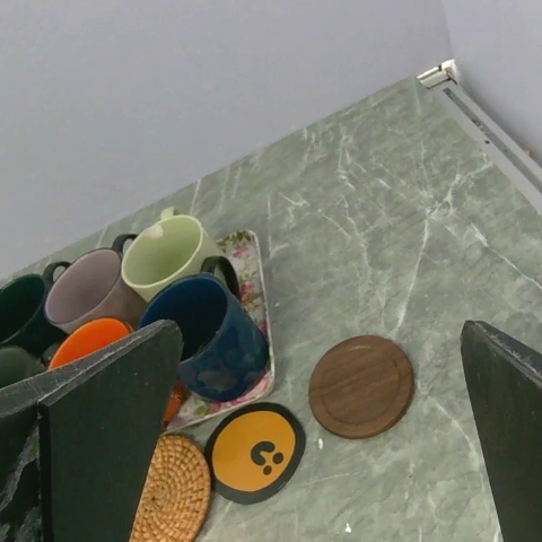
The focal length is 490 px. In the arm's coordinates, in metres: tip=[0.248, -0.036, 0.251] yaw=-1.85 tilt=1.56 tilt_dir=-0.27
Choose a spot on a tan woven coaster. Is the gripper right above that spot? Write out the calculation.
Tan woven coaster: at (175, 499)
Where the gripper would land: (453, 516)
Gap right in the picture ~ -0.221 m
Gap up in the picture ~ 0.025 m
Picture right, in the arm's axes = (cos(yaw), sin(yaw)) = (cos(-1.85), sin(-1.85)) = (-0.276, -0.961)
Picture up, in the arm's axes = (-sin(yaw), cos(yaw)) = (0.961, -0.276)
Move = gap right * picture right + gap up * picture up = -0.221 * (-0.276, -0.961) + 0.025 * (0.961, -0.276) = (0.085, 0.205) m
Goal = tip + move = (0.248, -0.036) + (0.085, 0.205) = (0.333, 0.169) m
Length of the move = sqrt(0.085**2 + 0.205**2) = 0.222 m
Lined up (within 0.02 m)? 0.222 >= 0.02, so no
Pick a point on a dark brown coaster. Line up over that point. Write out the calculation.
Dark brown coaster: at (360, 378)
Where the gripper would land: (453, 516)
Gap right in the picture ~ -0.061 m
Gap up in the picture ~ 0.108 m
Picture right, in the arm's axes = (cos(yaw), sin(yaw)) = (cos(-1.85), sin(-1.85)) = (-0.276, -0.961)
Picture up, in the arm's axes = (-sin(yaw), cos(yaw)) = (0.961, -0.276)
Move = gap right * picture right + gap up * picture up = -0.061 * (-0.276, -0.961) + 0.108 * (0.961, -0.276) = (0.121, 0.029) m
Goal = tip + move = (0.248, -0.036) + (0.121, 0.029) = (0.369, -0.007) m
Length of the move = sqrt(0.121**2 + 0.029**2) = 0.124 m
Already lined up (within 0.02 m)? 0.124 >= 0.02, so no
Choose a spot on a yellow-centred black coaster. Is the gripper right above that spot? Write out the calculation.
Yellow-centred black coaster: at (258, 439)
Where the gripper would land: (453, 516)
Gap right in the picture ~ -0.154 m
Gap up in the picture ~ 0.068 m
Picture right, in the arm's axes = (cos(yaw), sin(yaw)) = (cos(-1.85), sin(-1.85)) = (-0.276, -0.961)
Picture up, in the arm's axes = (-sin(yaw), cos(yaw)) = (0.961, -0.276)
Move = gap right * picture right + gap up * picture up = -0.154 * (-0.276, -0.961) + 0.068 * (0.961, -0.276) = (0.108, 0.129) m
Goal = tip + move = (0.248, -0.036) + (0.108, 0.129) = (0.356, 0.093) m
Length of the move = sqrt(0.108**2 + 0.129**2) = 0.168 m
Lined up (within 0.02 m)? 0.168 >= 0.02, so no
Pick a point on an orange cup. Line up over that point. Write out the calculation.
Orange cup: at (85, 333)
Where the gripper would land: (453, 516)
Gap right in the picture ~ -0.287 m
Gap up in the picture ~ 0.146 m
Picture right, in the arm's axes = (cos(yaw), sin(yaw)) = (cos(-1.85), sin(-1.85)) = (-0.276, -0.961)
Picture up, in the arm's axes = (-sin(yaw), cos(yaw)) = (0.961, -0.276)
Move = gap right * picture right + gap up * picture up = -0.287 * (-0.276, -0.961) + 0.146 * (0.961, -0.276) = (0.220, 0.236) m
Goal = tip + move = (0.248, -0.036) + (0.220, 0.236) = (0.468, 0.200) m
Length of the move = sqrt(0.220**2 + 0.236**2) = 0.323 m
Already lined up (within 0.02 m)? 0.323 >= 0.02, so no
